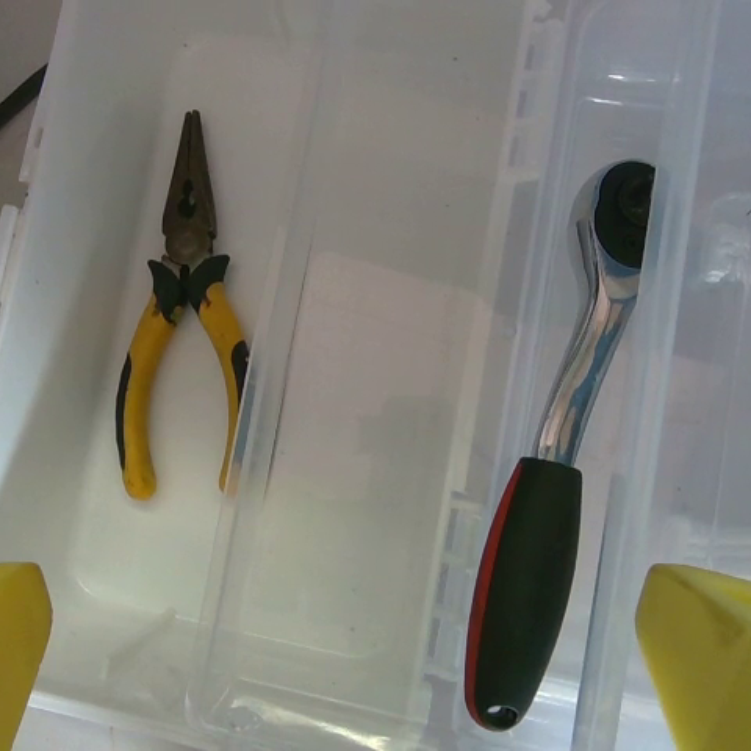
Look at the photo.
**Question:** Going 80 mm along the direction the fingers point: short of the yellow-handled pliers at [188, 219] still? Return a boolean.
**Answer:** True

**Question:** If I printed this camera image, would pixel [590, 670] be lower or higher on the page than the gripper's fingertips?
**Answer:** Pixel [590, 670] is lower in the camera image.

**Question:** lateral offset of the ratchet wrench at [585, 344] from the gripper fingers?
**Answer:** Best guess: 63 mm right.

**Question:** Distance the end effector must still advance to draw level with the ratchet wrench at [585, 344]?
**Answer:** Still 78 mm.

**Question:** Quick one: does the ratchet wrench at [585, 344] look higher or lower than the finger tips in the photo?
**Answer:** In the photo, the ratchet wrench at [585, 344] appears higher than the finger tips.

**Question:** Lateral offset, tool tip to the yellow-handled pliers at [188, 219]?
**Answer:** For the yellow-handled pliers at [188, 219]: 64 mm left.

